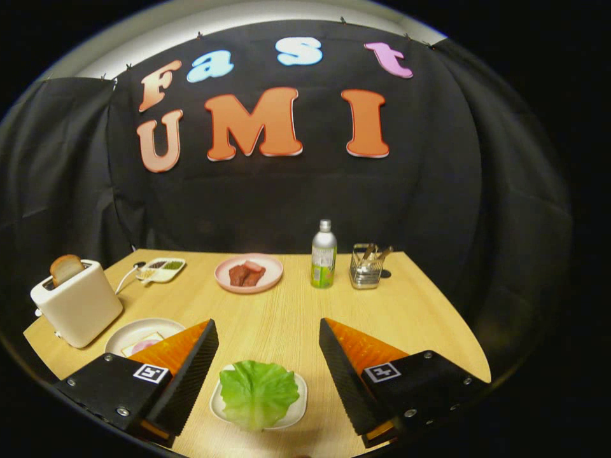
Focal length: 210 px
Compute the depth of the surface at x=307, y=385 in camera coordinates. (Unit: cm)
approx. 22.9 centimeters

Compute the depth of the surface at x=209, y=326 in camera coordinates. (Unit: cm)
approx. 11.4 centimeters

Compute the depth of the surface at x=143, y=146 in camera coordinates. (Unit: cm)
approx. 71.4 centimeters

